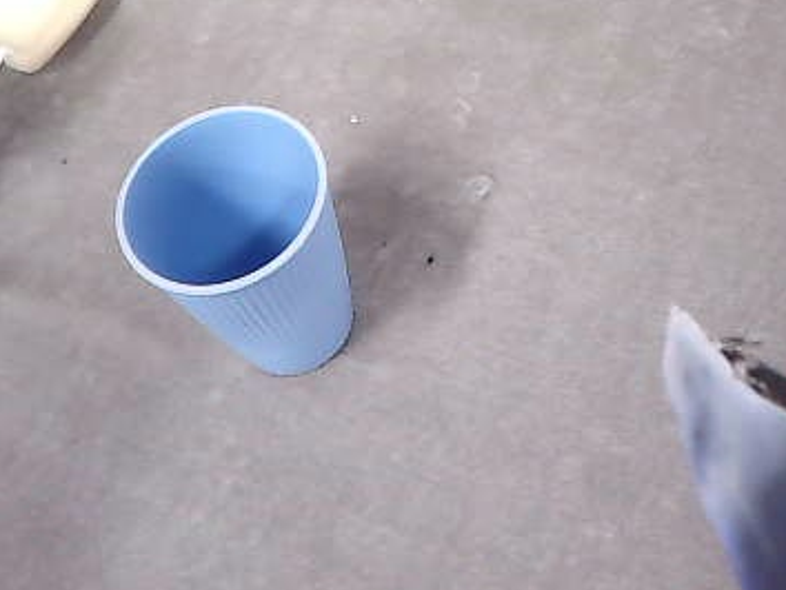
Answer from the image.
Prompt: Find the left/right offset of the ribbed blue plastic cup relative to the tips of the gripper.
Response: 4.4 centimetres left

Prompt: How far in front of the tool tip does the ribbed blue plastic cup sit along the gripper's pointing direction, ignoring sideways offset?
Response: 27.9 centimetres

